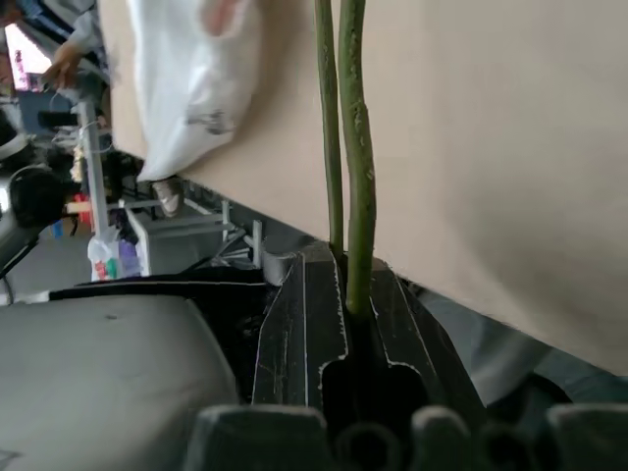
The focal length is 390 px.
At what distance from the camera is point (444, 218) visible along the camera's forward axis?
0.404ft

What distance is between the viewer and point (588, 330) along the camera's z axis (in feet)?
0.306

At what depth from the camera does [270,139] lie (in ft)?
0.678

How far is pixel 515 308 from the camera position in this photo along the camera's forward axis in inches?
4.26

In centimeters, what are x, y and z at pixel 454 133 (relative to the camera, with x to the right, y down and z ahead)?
(4.4, -3.0, 11.6)

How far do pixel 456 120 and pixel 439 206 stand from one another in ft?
0.088

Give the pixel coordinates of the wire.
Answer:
(358, 147)

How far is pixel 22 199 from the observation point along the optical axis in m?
0.416

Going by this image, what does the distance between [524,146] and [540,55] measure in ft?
0.072

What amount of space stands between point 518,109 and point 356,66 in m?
0.060

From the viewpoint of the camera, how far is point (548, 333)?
101 mm

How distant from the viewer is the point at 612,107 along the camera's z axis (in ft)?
0.273

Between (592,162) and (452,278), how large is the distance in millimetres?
51

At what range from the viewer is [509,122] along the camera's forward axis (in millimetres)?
102

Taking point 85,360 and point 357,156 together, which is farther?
point 85,360

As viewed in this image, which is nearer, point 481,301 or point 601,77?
point 601,77

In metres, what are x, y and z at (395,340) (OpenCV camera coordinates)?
(0.014, 0.017, 0.060)

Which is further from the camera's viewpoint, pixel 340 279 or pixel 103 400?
pixel 103 400
